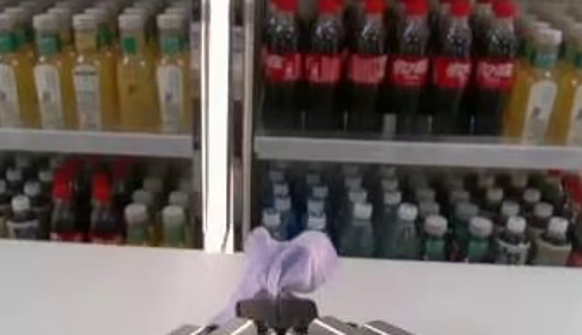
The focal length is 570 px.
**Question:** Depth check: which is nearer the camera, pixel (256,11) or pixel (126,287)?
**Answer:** pixel (126,287)

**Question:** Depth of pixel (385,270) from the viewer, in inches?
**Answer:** 18.4 inches

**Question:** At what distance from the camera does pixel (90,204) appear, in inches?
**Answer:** 42.8 inches

